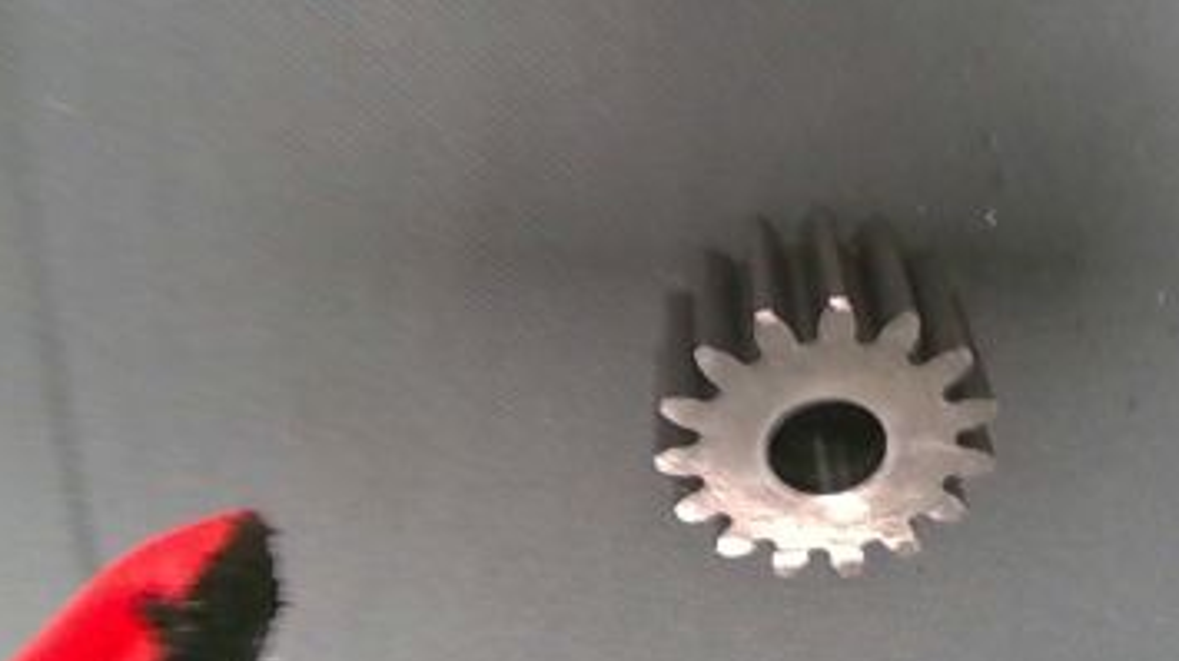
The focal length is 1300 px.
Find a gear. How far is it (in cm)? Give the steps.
Location: (828, 400)
Opposite edges: (820, 551), (838, 233)
Apparent size = sqrt((838 - 820)^2 + (551 - 233)^2) = 319 px
True size: about 4.0 cm
Depth = focal length * true size / apparent size = 1300 * 4.0 / 319 = 16.3 cm
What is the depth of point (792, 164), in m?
0.164
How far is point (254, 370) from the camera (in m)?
0.177
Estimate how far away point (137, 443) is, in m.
0.183
